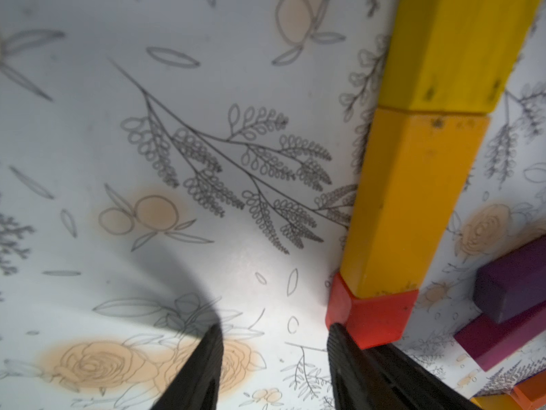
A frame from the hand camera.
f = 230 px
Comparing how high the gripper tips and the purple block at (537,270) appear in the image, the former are lower.
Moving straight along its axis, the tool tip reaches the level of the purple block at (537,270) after 23 millimeters.
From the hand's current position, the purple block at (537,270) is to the right.
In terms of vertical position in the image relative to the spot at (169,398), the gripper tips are further up.
